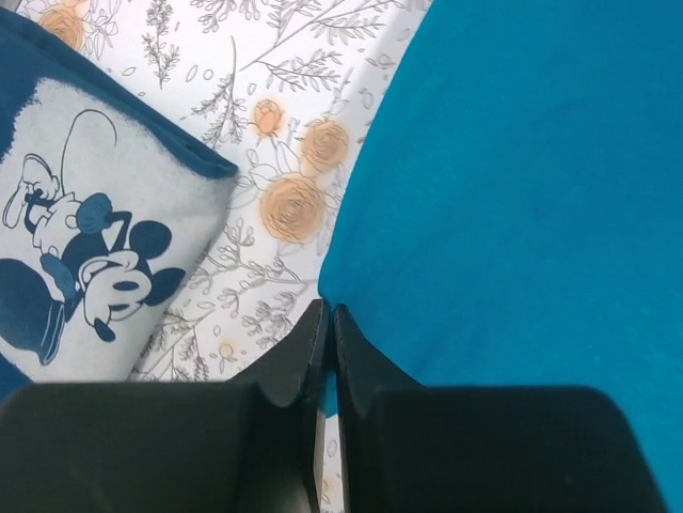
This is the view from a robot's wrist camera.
Prompt: In this image, which is closer: the surface at (669, 152) or the surface at (52, 113)?
A. the surface at (669, 152)
B. the surface at (52, 113)
Response: A

Prompt: Can you tell me whether the surface at (203, 297) or the surface at (498, 171) is closer to the camera?
A. the surface at (498, 171)
B. the surface at (203, 297)
Response: A

Prompt: Please report the distance between the lens and the surface at (15, 175).
A. 0.413 metres
B. 0.258 metres
Response: B

